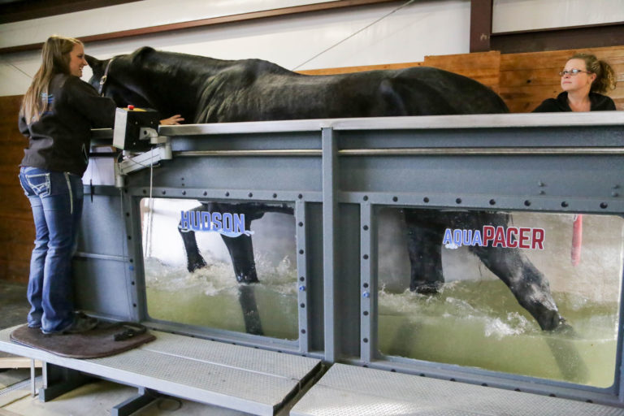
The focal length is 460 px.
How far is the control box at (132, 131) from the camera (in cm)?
209.4
